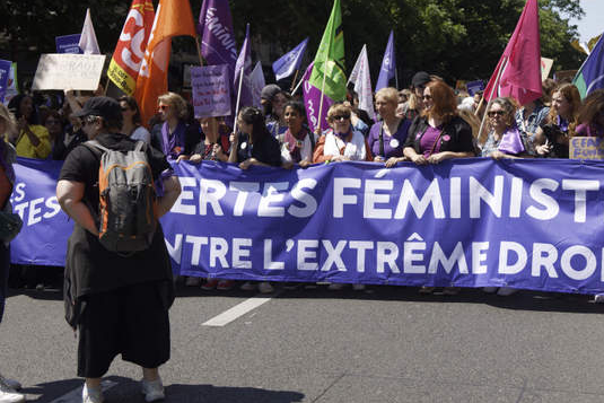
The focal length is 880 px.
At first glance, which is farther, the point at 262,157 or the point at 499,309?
the point at 262,157

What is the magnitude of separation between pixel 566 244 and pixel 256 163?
2840mm

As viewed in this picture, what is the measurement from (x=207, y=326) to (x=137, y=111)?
6.28 ft

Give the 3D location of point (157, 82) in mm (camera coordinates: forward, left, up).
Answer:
(9121, 1486, 1222)

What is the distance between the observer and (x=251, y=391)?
16.6ft

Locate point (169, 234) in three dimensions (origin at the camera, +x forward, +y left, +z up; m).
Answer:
(8.14, 1.20, -0.30)

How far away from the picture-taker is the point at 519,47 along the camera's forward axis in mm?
8724

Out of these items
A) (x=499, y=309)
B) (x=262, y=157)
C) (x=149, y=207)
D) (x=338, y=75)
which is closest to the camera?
(x=149, y=207)

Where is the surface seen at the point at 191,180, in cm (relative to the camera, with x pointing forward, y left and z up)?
(820, 102, 20)

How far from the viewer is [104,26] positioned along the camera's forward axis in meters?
20.4

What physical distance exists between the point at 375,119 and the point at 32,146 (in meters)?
8.25

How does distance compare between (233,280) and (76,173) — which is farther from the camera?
(233,280)

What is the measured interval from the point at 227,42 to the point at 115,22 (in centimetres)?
1207

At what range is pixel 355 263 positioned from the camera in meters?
7.61

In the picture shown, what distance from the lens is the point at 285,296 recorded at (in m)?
7.73

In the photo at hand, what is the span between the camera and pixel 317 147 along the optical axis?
8.72 m

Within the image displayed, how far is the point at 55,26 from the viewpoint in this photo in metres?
18.0

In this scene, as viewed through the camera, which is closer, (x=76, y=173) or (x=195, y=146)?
(x=76, y=173)

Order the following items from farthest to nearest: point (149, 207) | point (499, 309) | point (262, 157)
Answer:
point (262, 157) → point (499, 309) → point (149, 207)

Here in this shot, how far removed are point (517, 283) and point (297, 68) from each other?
9.79 meters

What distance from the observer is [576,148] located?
282 inches

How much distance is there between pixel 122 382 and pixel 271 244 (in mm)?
2722

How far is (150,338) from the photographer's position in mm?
4825
